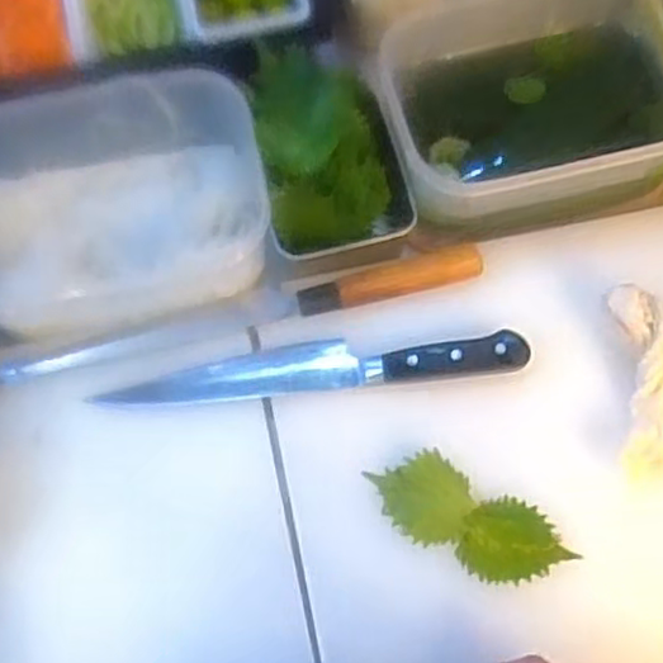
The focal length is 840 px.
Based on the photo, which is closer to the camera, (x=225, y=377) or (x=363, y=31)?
(x=225, y=377)

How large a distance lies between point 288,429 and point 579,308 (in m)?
0.23

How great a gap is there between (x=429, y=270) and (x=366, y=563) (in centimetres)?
22.1

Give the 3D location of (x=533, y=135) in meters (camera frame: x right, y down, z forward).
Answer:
(0.169, -0.165, 0.712)

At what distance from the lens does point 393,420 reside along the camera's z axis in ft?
1.98

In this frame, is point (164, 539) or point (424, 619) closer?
point (424, 619)

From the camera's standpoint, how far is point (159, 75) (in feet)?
2.05

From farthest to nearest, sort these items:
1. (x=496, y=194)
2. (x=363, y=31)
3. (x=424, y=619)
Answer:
(x=363, y=31) → (x=496, y=194) → (x=424, y=619)

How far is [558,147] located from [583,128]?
2.5cm

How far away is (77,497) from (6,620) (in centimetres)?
9.8

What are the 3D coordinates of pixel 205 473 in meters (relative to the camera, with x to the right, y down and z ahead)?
(-0.095, 0.107, 0.635)

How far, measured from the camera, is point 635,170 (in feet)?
2.06

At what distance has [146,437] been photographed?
629 millimetres

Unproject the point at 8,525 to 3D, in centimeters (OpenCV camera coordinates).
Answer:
(-23.4, 14.0, 60.4)

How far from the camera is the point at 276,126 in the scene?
62.3 centimetres

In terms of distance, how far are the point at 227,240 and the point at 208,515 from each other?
213 mm

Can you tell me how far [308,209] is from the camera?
62.3 cm

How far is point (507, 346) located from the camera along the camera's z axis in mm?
611

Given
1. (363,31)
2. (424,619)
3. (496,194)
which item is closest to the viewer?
(424,619)

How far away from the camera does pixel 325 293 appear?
2.104ft

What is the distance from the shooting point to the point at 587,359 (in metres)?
0.62

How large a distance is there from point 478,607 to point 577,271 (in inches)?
10.06

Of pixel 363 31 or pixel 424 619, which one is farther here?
pixel 363 31
